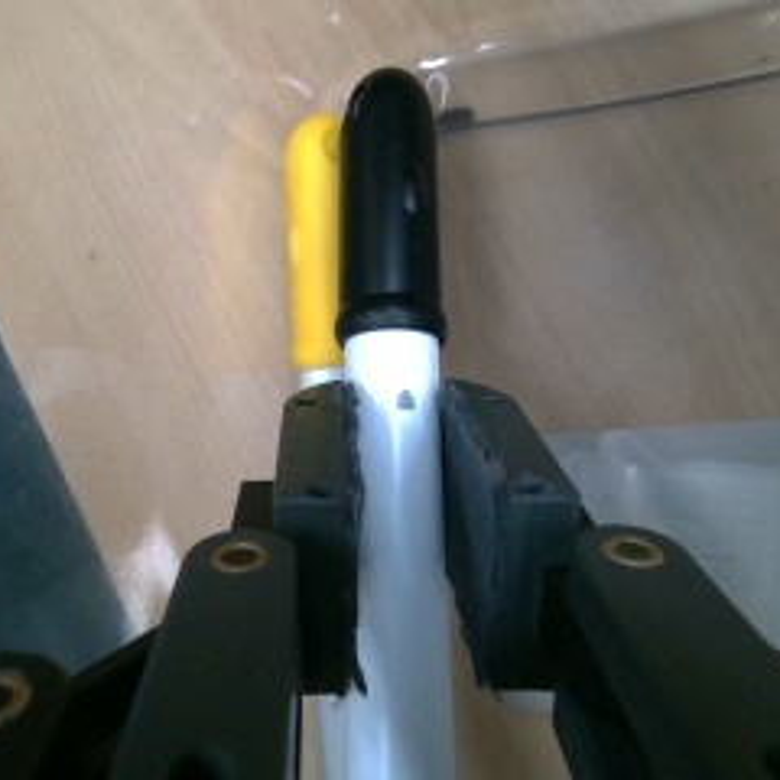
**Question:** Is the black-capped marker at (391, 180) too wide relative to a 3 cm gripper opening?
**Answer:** nope

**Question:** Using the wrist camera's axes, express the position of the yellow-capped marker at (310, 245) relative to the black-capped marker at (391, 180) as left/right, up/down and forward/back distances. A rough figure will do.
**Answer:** left by 1 cm; down by 0 cm; forward by 3 cm

